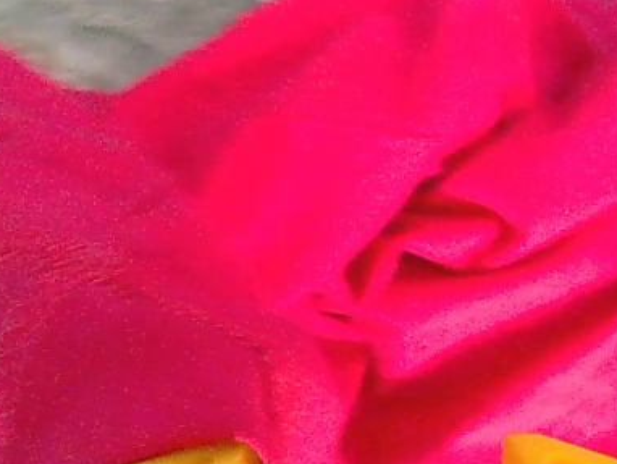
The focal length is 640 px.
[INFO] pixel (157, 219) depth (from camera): 15 cm
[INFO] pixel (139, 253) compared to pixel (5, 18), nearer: pixel (139, 253)
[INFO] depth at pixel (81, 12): 21 cm
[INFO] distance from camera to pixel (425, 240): 18 cm
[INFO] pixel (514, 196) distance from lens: 18 cm
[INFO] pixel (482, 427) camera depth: 20 cm
